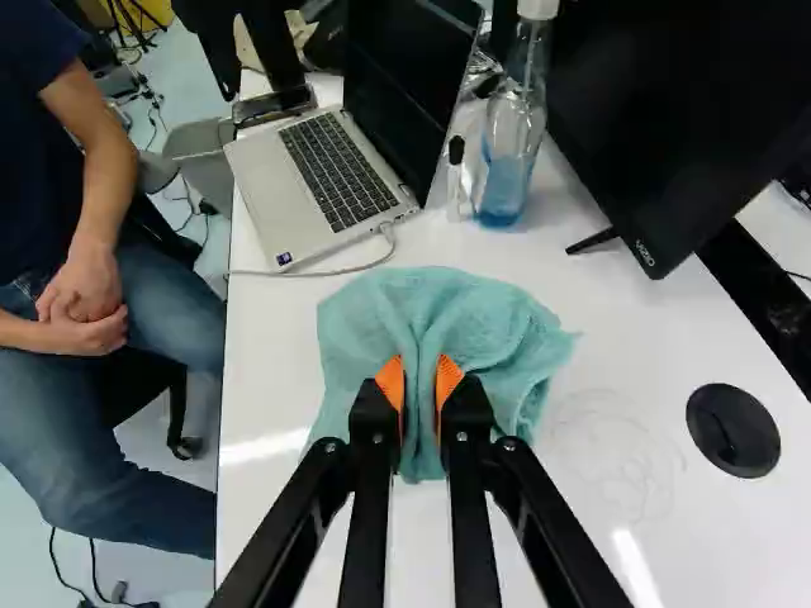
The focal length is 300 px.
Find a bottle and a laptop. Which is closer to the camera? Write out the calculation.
Bottle: at (516, 107), depth: about 30.0 cm
Laptop: at (325, 176), depth: about 46.1 cm
Depths: 30.0 < 46.1
Closer to the camera: bottle
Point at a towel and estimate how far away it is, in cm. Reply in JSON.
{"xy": [412, 313], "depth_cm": 19.3}
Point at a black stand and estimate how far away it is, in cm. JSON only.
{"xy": [610, 233], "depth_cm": 36.5}
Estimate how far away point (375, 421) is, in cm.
12.3
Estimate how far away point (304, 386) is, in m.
0.322
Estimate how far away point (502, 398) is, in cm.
17.8
